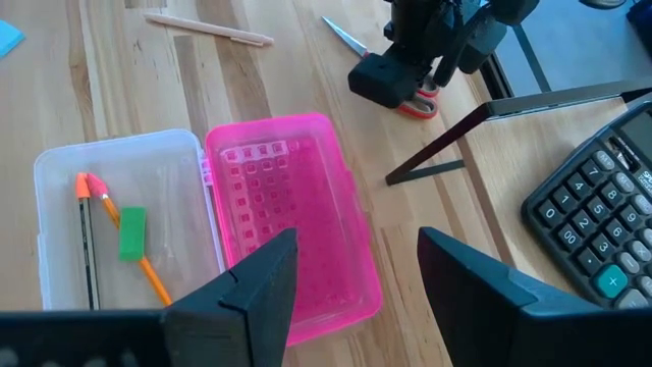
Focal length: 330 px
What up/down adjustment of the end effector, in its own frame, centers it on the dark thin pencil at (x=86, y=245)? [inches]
Down: 3.9in
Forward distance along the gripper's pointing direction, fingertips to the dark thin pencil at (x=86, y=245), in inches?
6.4in
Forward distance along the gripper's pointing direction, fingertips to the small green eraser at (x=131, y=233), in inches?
6.5in
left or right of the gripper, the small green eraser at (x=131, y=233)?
Left
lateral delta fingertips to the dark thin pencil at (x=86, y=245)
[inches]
Left: 9.2in
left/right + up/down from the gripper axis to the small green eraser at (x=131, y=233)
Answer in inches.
Left: 7.5in and down: 3.5in
